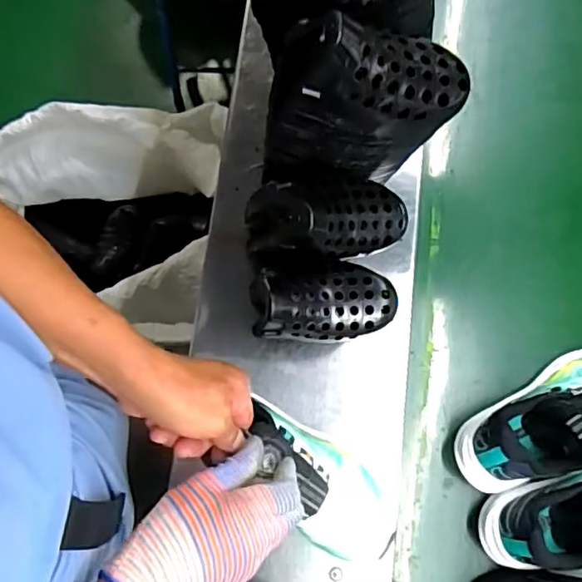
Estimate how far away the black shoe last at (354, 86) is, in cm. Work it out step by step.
Opposite edges: (270, 93), (469, 93)
True span ≈ 16.1 cm
Span in the image = 469 - 270 = 199 px
Focal length ≈ 560 px
Depth = focal length * true span / span in the image = 560 * 16.1 / 199 = 45.3 cm
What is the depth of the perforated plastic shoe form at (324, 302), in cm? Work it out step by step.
Opposite edges: (253, 304), (397, 293)
True span ≈ 12.8 cm
Span in the image = sqrt((397 - 253)^2 + (304 - 293)^2) = 144 px
Depth = focal length * true span / span in the image = 560 * 12.8 / 144 = 49.8 cm
